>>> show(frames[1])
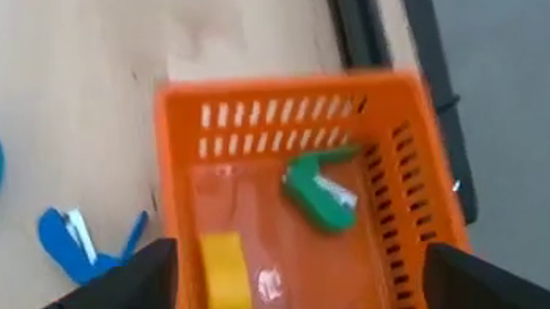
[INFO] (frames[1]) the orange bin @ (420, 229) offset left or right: Right 6 cm.
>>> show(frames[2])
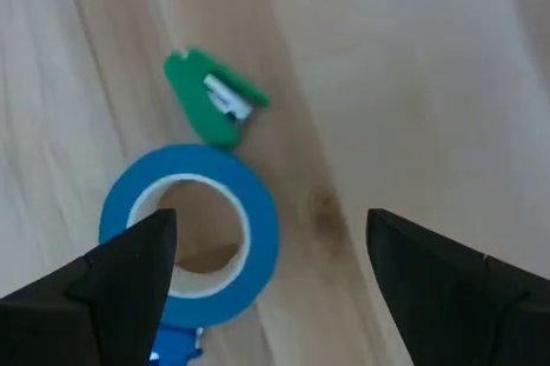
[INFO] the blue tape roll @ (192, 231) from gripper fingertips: 5 cm.
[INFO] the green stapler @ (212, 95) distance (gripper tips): 5 cm.
